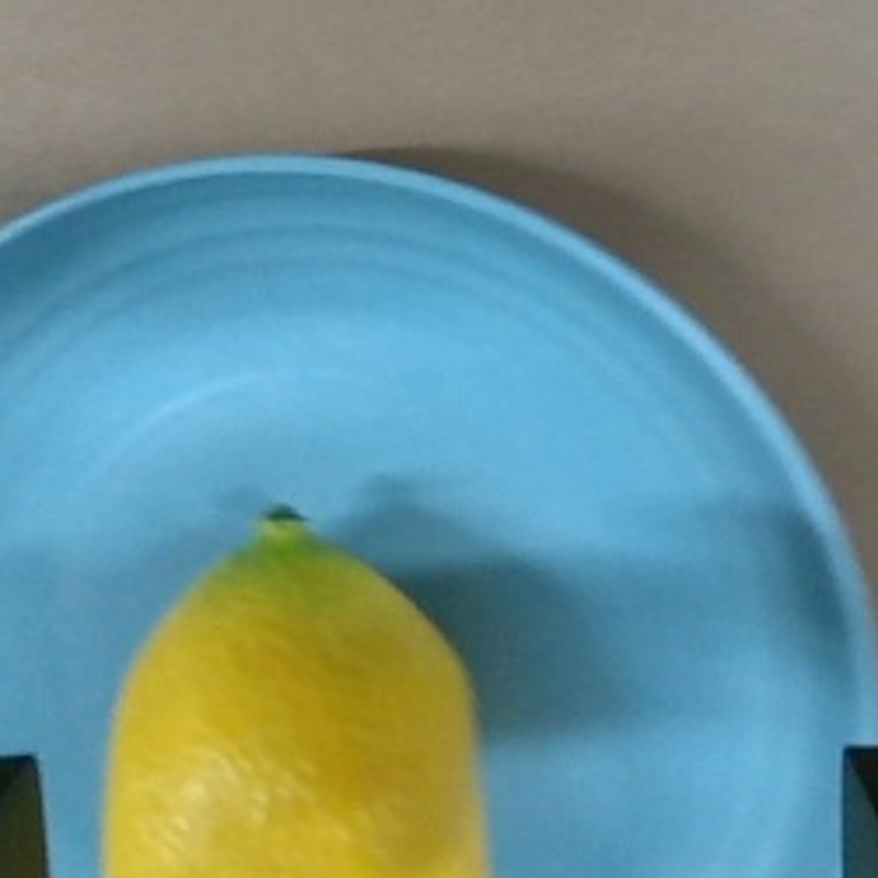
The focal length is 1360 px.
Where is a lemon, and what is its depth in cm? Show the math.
Pixel: (302, 806)
Endpoints: (106, 802), (484, 802)
Apparent size = 484 − 106 = 378 px
Physical size ≈ 5.7 cm
Distance from the camera = focal length × physical size / apparent size = 1360 × 5.7 / 378 = 20.5 cm
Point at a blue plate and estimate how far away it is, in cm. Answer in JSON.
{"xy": [564, 445], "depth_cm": 24.0}
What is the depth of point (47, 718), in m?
0.257
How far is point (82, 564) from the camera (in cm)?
25.4
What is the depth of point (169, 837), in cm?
19.6
